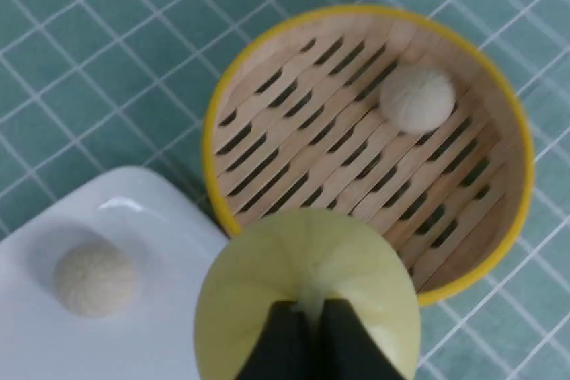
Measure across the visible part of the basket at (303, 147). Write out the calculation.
Actual span ≈ 21.9 cm
Opposite edges: (218, 86), (529, 199)
Apparent span = √((529 − 218)² + (199 − 86)²) = 331 px
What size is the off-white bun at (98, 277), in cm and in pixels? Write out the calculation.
Actual span ≈ 4.9 cm
Opposite edges: (56, 292), (132, 267)
Apparent span = √((132 − 56)² + (292 − 267)²) = 80 px
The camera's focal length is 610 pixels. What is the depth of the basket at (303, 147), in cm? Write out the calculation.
Distance = focal length × actual span / apparent span = 610 × 21.9 / 331 = 40.4 cm
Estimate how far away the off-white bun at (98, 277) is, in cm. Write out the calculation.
Distance = focal length × actual span / apparent span = 610 × 4.9 / 80 = 37.4 cm
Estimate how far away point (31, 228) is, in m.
0.424
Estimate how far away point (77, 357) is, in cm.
41.3
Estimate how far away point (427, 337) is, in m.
0.433
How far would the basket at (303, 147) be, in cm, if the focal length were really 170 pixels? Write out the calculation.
Distance = focal length × actual span / apparent span = 170 × 21.9 / 331 = 11.2 cm
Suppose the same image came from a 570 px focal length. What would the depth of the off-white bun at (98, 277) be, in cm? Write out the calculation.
Distance = focal length × actual span / apparent span = 570 × 4.9 / 80 = 34.9 cm
